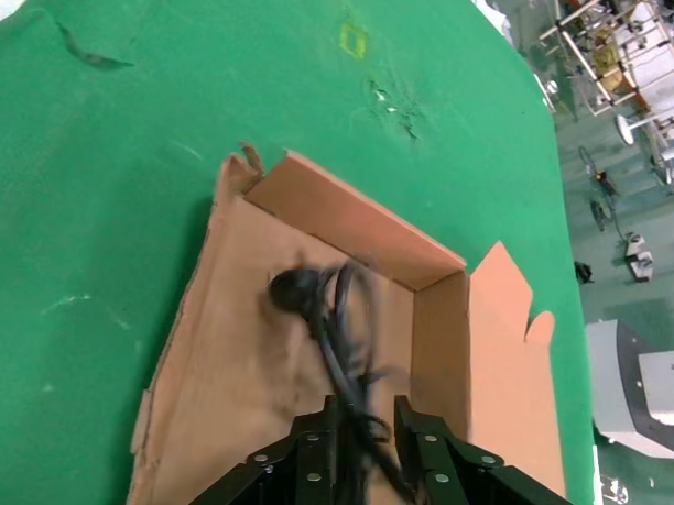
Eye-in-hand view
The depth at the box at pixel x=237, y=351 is 25 cm.
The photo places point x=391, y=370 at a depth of 33 cm.
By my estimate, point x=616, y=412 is 186 cm from the camera.
